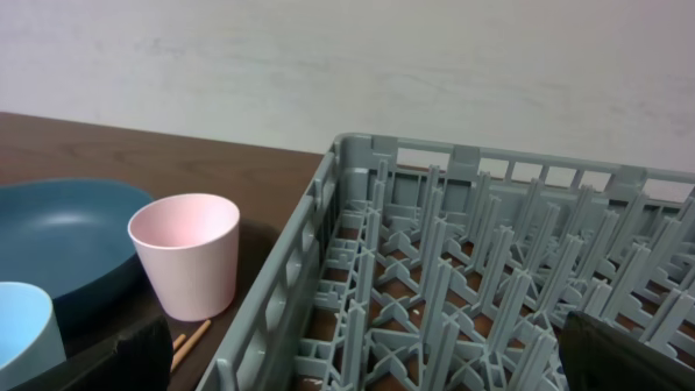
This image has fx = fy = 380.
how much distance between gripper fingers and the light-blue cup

approximately 7 in

